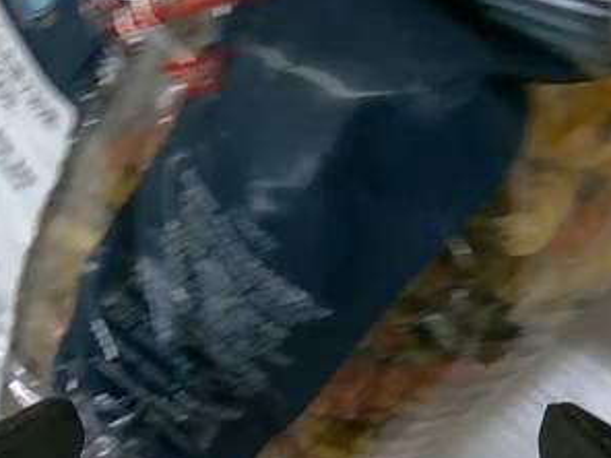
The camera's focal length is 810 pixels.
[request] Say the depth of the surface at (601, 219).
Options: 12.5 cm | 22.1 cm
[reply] 12.5 cm
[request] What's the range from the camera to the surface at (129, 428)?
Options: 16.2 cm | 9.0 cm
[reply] 16.2 cm
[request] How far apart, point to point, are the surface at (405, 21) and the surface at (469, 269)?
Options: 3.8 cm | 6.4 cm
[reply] 3.8 cm
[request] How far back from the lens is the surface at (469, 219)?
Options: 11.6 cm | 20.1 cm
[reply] 11.6 cm
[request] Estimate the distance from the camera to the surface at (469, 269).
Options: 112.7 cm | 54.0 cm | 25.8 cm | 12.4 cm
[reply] 12.4 cm
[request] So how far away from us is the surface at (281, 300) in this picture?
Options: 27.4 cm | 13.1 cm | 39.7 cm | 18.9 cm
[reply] 13.1 cm
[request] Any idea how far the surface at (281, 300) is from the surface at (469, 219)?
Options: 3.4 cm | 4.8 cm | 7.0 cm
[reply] 3.4 cm
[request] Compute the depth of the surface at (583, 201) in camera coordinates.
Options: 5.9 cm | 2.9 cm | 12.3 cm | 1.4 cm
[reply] 12.3 cm
